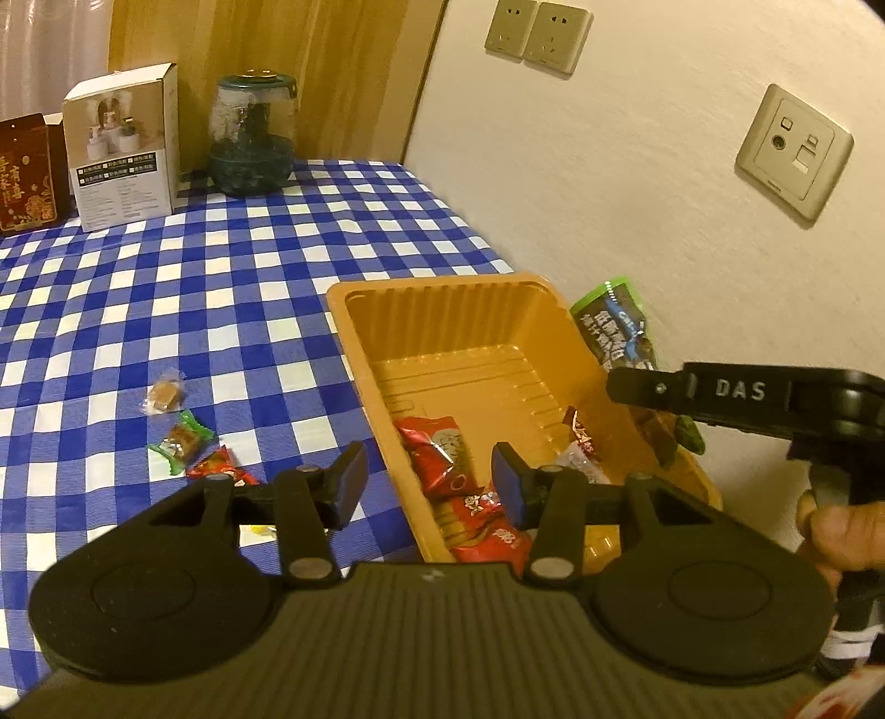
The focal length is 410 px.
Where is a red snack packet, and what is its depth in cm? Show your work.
Position in the image: (435, 443)
Edges: (424, 418), (456, 496)
Apparent size = √((456 − 424)² + (496 − 418)²) = 84 px
Physical size ≈ 5.7 cm
Depth = focal length × physical size ÷ apparent size = 410 × 5.7 ÷ 84 = 27.8 cm
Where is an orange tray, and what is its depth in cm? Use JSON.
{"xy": [493, 353], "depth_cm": 39.0}
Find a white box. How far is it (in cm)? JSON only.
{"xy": [121, 118], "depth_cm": 31.2}
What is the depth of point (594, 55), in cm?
33.3
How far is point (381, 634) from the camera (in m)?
0.046
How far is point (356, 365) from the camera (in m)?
0.253
